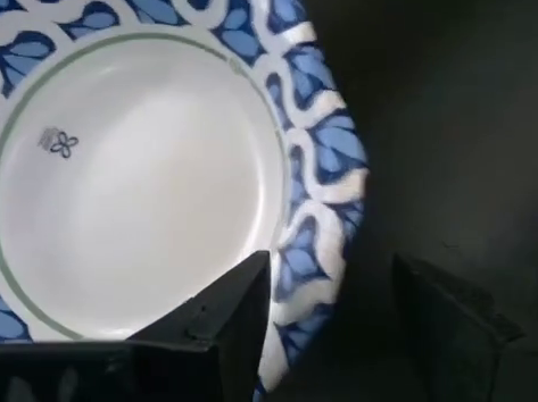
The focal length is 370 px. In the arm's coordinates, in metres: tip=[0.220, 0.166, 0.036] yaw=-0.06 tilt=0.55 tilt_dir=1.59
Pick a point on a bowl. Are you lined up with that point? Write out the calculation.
Bowl: at (148, 152)
Where the gripper would land: (333, 266)
Error right in the picture ≈ -0.070 m
Error up in the picture ≈ 0.045 m
Picture right, in the arm's axes = (cos(yaw), sin(yaw)) = (cos(-0.06), sin(-0.06)) = (0.998, -0.060)
Picture up, in the arm's axes = (-sin(yaw), cos(yaw)) = (0.060, 0.998)
Move = error right × picture right + error up × picture up = -0.070 × (0.998, -0.060) + 0.045 × (0.060, 0.998) = (-0.067, 0.049) m
New position = tip + move = (0.220, 0.166) + (-0.067, 0.049) = (0.153, 0.215) m
Distance to move = √((-0.067)² + 0.049²) = 0.083 m
Lined up (within 0.02 m)? 0.083 ≥ 0.02, so no
